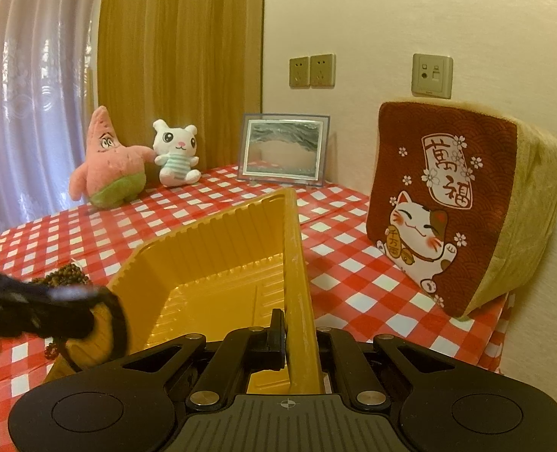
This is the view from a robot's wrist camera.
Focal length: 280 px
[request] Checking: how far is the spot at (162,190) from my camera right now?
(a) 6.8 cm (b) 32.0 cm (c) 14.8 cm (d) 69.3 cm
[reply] (d)
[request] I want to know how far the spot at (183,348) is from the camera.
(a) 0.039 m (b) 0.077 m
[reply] (b)
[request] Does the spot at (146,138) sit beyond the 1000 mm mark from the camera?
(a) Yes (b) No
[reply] (b)
